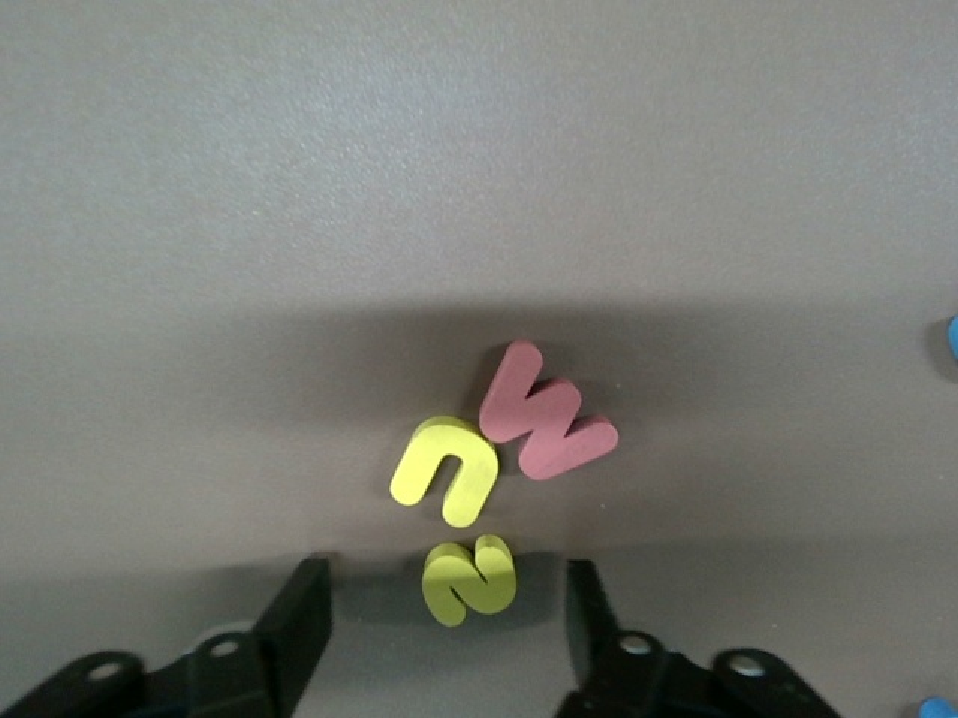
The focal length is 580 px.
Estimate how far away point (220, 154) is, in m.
0.14
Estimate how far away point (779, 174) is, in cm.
14.0
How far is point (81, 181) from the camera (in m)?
0.14
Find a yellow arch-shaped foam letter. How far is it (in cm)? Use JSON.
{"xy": [440, 437], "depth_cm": 14.3}
